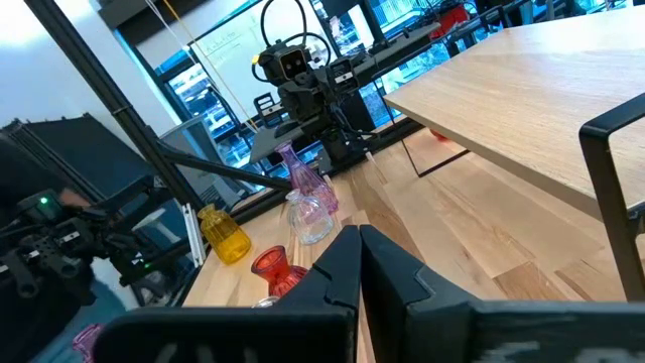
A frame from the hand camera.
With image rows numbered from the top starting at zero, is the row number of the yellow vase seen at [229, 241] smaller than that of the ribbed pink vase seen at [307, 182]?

No

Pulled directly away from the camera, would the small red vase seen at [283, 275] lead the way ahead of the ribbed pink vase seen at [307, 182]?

No

